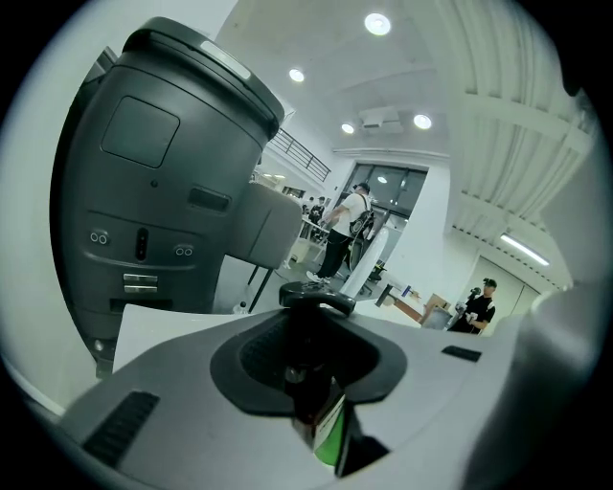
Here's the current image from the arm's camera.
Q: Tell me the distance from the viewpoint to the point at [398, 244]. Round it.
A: 381 cm.
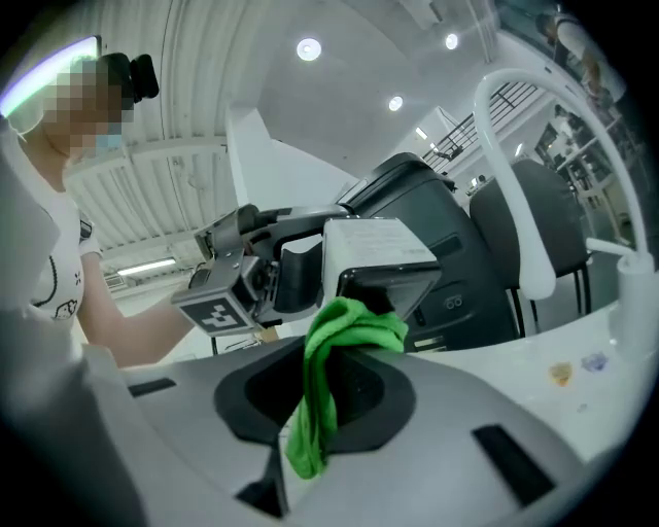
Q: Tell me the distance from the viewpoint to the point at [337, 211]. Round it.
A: 16 cm.
